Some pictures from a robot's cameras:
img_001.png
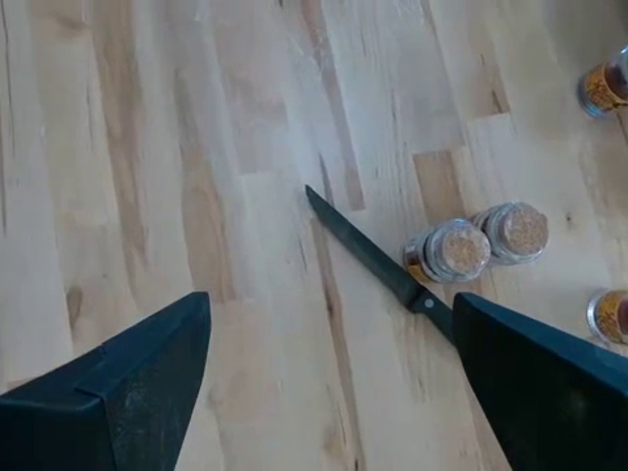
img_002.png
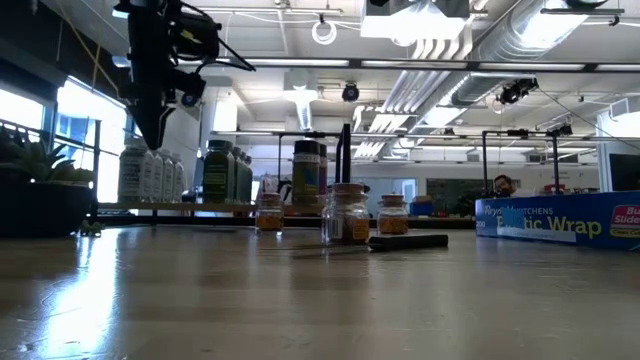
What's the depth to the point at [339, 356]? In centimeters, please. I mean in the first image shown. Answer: The point at [339, 356] sits about 29.9 cm away.
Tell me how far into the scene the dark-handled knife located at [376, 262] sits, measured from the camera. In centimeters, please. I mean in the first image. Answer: That's 30.4 cm.
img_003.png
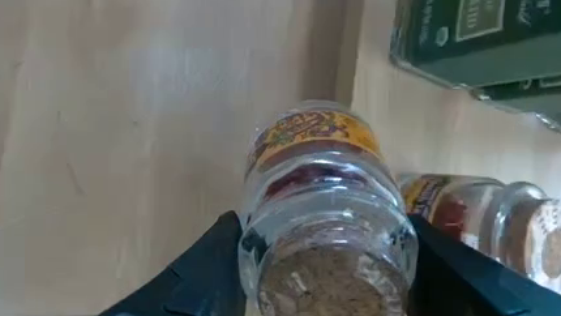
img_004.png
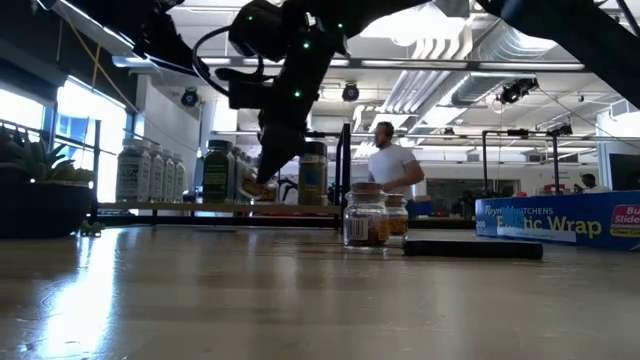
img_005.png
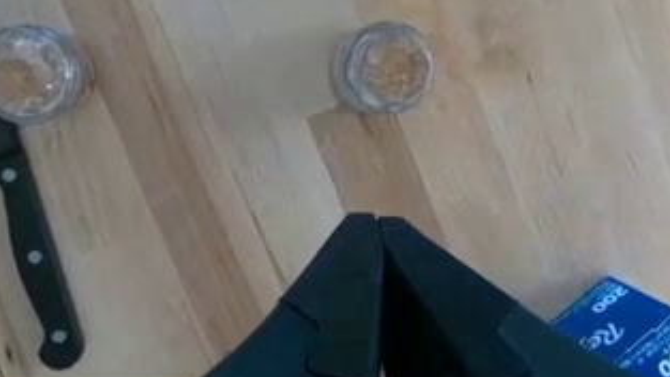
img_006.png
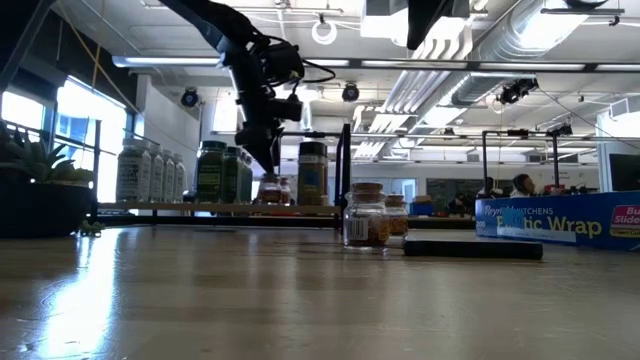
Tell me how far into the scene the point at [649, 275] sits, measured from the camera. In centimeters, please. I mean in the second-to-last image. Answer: The depth is 38.9 cm.
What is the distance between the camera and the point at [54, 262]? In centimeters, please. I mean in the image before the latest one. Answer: 32.4 cm or so.
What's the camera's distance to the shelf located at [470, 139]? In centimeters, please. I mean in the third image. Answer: Roughly 20.0 cm from the viewpoint.
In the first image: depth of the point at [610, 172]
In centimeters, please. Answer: It's roughly 34.2 cm from the lens.
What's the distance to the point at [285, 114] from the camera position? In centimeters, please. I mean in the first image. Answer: The depth is 31.7 cm.
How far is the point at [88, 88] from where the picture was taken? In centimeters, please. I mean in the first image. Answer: Close to 30.2 cm.
